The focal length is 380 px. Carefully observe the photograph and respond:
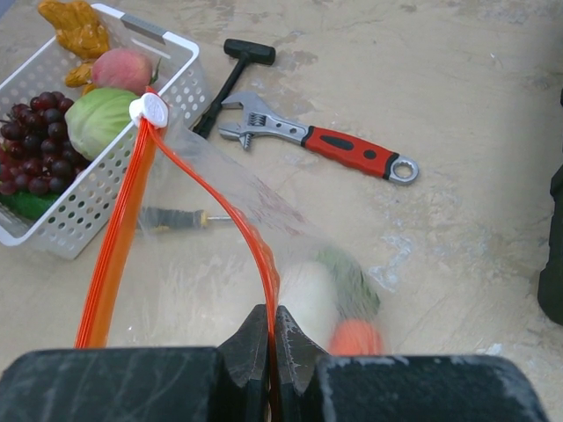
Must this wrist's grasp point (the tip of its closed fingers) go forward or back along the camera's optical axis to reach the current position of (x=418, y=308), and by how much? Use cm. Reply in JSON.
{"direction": "forward", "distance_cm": 21.6}

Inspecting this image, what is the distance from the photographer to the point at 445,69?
477 mm

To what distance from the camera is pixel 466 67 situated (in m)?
0.473

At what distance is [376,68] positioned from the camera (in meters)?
0.495

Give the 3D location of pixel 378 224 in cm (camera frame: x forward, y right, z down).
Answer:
(40.3, 10.2, 1.4)

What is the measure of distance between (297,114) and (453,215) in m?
0.220

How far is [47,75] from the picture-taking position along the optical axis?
50.5 centimetres

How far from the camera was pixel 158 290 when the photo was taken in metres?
0.407

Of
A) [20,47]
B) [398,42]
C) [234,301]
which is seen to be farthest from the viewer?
[20,47]

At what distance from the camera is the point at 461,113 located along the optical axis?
44.5 centimetres

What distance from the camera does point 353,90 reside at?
485 mm

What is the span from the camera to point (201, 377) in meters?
0.032

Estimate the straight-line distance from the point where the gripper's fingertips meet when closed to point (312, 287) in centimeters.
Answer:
19.5

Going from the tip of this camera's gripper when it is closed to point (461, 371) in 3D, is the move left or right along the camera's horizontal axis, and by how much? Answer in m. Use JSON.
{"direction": "right", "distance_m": 0.020}

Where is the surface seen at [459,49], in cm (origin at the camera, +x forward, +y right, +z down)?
(48.7, 22.7, -20.5)

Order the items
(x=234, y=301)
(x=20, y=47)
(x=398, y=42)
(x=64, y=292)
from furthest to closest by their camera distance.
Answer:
(x=20, y=47) → (x=398, y=42) → (x=64, y=292) → (x=234, y=301)

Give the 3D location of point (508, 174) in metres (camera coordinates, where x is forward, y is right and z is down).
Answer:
(0.404, 0.240, -0.039)

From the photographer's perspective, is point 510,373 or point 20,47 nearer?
point 510,373

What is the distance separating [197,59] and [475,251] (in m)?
0.363

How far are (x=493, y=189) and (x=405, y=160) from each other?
0.312 feet

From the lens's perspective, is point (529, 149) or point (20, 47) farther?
point (20, 47)

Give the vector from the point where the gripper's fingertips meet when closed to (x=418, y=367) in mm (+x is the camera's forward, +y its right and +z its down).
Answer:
(-112, 16, -24)

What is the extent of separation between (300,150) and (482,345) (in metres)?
0.275

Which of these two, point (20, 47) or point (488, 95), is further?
point (20, 47)

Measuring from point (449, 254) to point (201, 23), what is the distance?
490 mm

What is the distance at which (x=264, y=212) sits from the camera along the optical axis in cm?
42.6

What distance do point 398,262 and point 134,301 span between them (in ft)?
0.921
